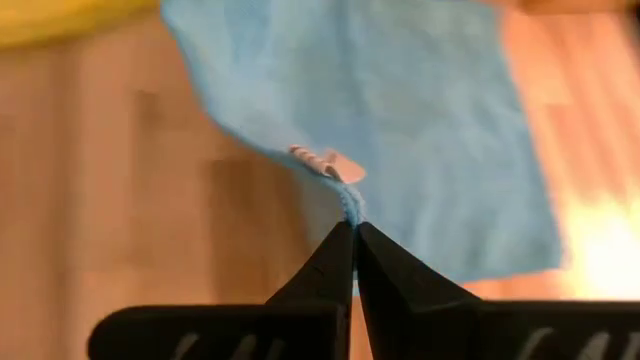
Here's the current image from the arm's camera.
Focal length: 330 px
How far into the scene is the spot at pixel (490, 28), counting from the camera, in millimetres? Answer: 362 millimetres
depth from camera for the spot at pixel (540, 115)
Report lengths in millimetres. Answer: 343 millimetres
Checking: how far is the spot at pixel (501, 61) from my camera right now, in millimetres? Answer: 352 millimetres
Estimate the camera's range to the spot at pixel (325, 210). Report lengths in millimetres. Answer: 269 millimetres
Work out how far the spot at pixel (242, 255) is from the camera's viewpoint. Report lengths in millimetres. Answer: 247 millimetres
Give me the range from the camera to the spot at pixel (211, 290). Report lengths in millimetres. Answer: 237 millimetres
Work out how far the spot at pixel (320, 113) is from the camera's viewpoint. Report lengths in millimetres. Answer: 292 millimetres
